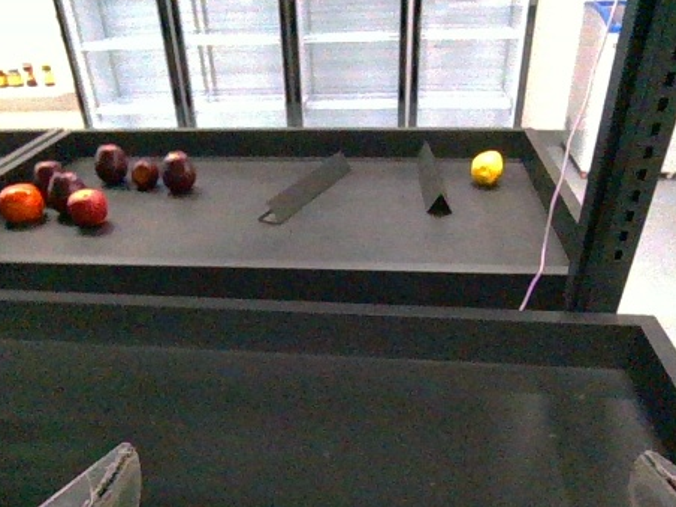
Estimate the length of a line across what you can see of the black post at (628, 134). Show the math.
True size ≈ 7.6 cm
Edges: (601, 126), (666, 147)
Size in pixels = √((666 − 601)² + (147 − 126)²) = 68 px
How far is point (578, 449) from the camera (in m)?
0.670
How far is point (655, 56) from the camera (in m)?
0.607
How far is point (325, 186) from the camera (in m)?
1.361
